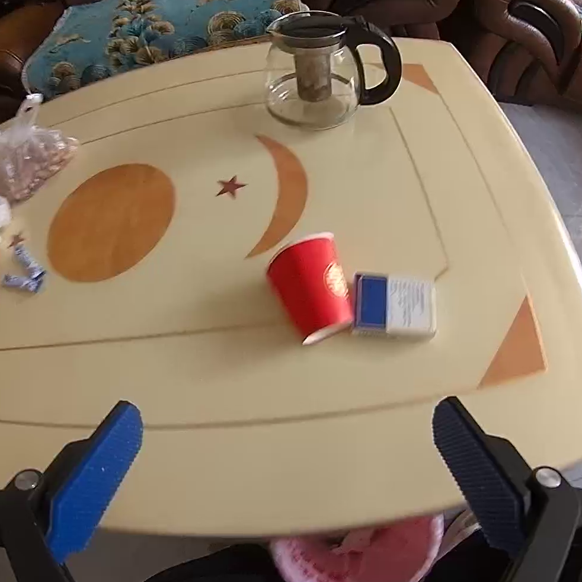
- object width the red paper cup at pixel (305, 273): 6.3 centimetres.
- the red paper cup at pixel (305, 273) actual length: 9.1 centimetres.
